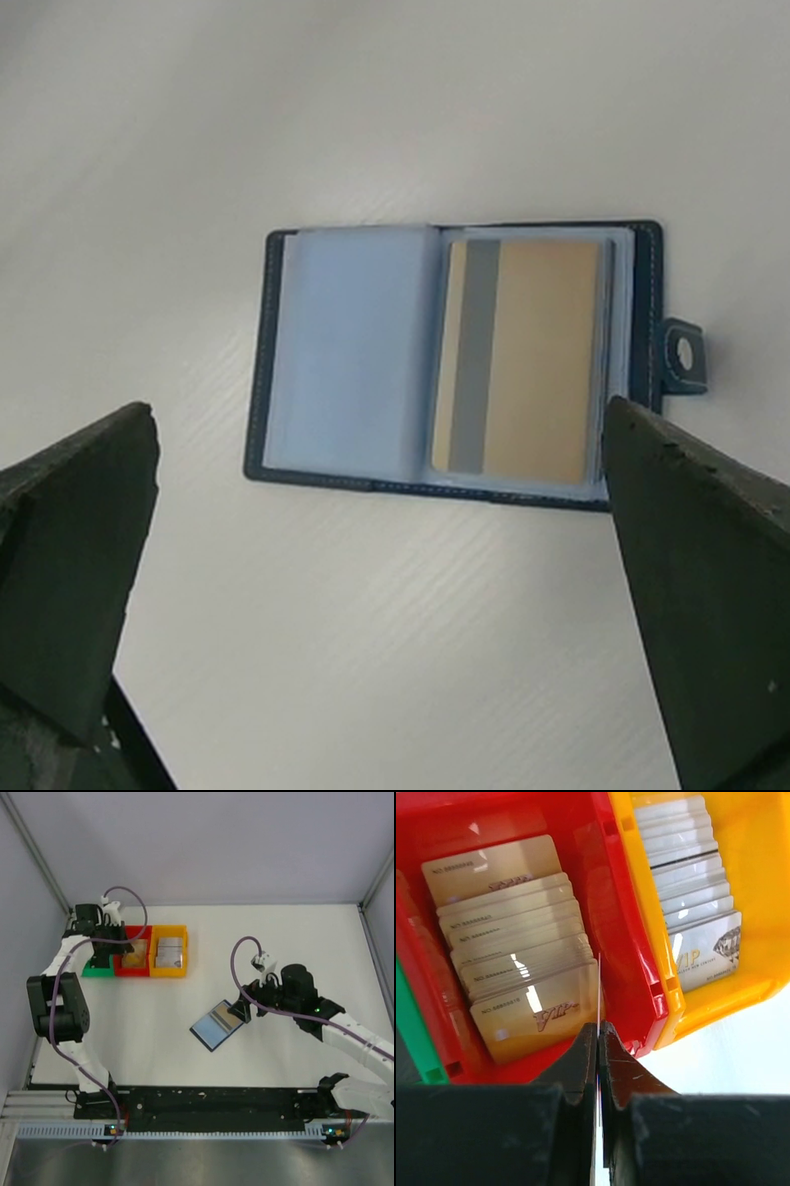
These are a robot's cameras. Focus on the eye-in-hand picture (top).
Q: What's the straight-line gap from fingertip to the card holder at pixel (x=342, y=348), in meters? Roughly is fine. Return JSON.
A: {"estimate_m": 0.16}
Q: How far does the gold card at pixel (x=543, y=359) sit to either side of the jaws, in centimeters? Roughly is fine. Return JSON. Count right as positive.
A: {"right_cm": 5}
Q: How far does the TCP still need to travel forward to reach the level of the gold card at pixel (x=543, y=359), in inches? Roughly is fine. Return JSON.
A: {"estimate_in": 3}
